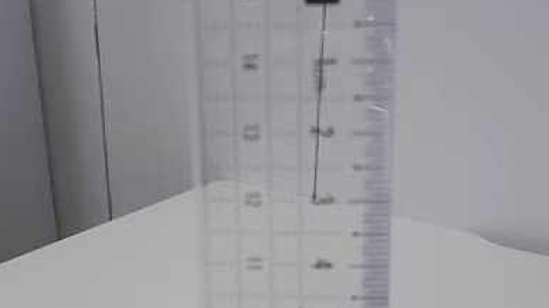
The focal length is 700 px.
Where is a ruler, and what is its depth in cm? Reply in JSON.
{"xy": [293, 25], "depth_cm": 10.4}
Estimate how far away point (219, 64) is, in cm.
10.7
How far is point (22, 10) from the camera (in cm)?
114.7
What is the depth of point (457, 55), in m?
0.844
